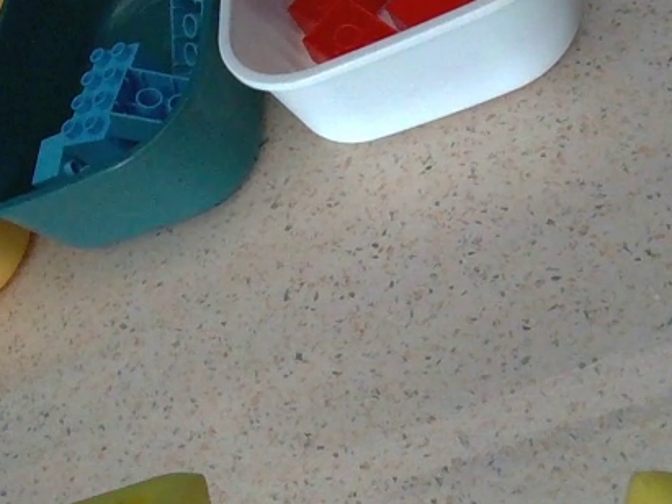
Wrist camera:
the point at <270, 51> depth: 316 millimeters
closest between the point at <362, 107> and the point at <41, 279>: the point at <362, 107>
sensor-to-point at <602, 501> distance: 197 millimeters
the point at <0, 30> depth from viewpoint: 405 millimeters
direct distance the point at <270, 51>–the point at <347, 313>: 134 millimeters
